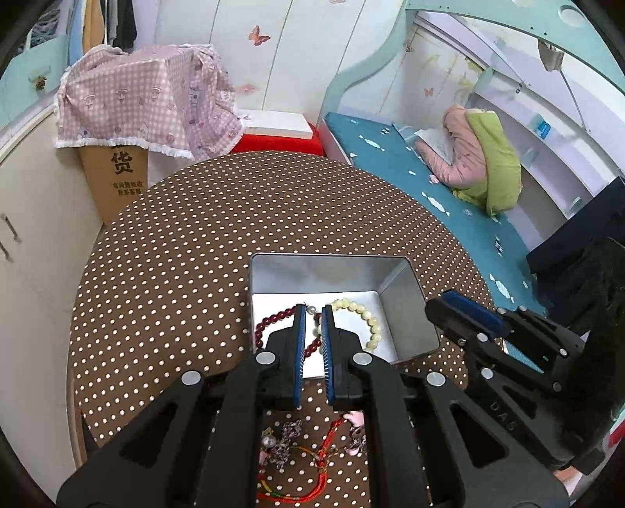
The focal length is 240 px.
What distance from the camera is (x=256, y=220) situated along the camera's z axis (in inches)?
11.28

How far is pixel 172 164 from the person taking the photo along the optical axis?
28.08 inches

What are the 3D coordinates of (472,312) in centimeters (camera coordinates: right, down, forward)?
(10.7, 4.1, 13.0)

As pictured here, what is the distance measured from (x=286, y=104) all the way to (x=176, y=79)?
864 mm

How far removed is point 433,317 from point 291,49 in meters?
1.50

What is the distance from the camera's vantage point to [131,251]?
21.2 centimetres

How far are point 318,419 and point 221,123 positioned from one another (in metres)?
1.25

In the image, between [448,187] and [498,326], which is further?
[448,187]

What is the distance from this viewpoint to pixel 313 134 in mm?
1333

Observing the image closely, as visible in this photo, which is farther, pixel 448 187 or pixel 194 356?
pixel 448 187

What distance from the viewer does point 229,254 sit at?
0.812ft

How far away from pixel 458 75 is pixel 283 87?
4.323 ft

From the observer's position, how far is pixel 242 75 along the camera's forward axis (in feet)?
3.56

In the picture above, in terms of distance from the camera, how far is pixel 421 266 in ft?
1.02

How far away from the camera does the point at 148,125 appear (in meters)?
0.57

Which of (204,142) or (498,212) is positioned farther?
(498,212)

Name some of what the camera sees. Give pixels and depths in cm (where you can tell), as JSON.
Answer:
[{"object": "pink checked cloth", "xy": [145, 98], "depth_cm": 50.7}, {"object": "cardboard box", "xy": [117, 176], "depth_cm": 69.8}, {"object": "red string bracelet", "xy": [313, 469]}, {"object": "dotted bench", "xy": [164, 250], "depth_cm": 22.7}]

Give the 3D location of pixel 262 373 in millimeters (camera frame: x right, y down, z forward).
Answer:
(-16, 39, 68)
